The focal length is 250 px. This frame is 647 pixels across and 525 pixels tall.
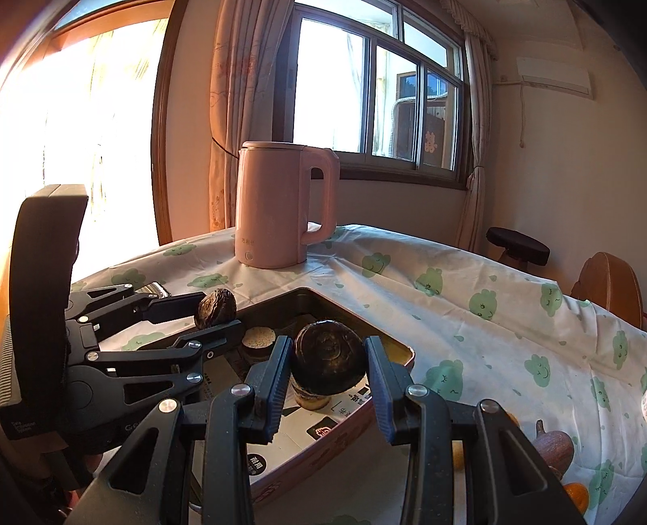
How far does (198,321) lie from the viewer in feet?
0.53

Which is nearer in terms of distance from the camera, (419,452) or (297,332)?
(419,452)

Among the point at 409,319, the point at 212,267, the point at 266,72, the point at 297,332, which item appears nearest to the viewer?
the point at 297,332

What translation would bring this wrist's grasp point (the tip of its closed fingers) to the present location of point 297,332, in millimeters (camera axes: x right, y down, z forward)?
(-32, 23, 141)

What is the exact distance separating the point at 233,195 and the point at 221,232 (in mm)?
481

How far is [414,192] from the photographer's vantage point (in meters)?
1.60

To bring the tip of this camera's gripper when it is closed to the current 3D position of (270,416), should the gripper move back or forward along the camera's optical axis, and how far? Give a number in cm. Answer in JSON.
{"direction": "back", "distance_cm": 6.0}

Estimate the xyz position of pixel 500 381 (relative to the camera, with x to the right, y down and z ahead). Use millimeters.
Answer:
(186, 110, 201)

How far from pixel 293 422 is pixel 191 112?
109.6 cm

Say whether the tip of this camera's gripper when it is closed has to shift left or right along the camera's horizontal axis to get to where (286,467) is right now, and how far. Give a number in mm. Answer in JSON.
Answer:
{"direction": "left", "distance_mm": 22}

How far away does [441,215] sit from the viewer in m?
1.86

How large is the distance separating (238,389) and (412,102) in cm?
201.6

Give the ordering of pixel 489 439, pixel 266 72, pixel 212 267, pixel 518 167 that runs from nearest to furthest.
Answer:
1. pixel 489 439
2. pixel 212 267
3. pixel 266 72
4. pixel 518 167

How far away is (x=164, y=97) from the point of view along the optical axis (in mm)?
637

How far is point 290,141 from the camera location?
105.6 cm

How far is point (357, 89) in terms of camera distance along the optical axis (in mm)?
1169

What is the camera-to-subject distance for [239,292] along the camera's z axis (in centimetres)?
33.9

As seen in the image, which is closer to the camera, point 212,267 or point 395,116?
point 212,267

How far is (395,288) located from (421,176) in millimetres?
1554

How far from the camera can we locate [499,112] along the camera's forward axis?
5.101ft

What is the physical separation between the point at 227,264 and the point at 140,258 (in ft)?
0.57

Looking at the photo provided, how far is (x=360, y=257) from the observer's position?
0.42m

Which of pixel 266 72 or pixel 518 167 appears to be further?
pixel 518 167

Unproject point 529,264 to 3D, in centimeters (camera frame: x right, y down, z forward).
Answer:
(176.7, -12.2, 162.7)

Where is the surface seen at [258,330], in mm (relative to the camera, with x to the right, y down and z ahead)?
(-65, 50, 228)

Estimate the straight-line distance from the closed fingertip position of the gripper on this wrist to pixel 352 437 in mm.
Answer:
82

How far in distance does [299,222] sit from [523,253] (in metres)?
1.85
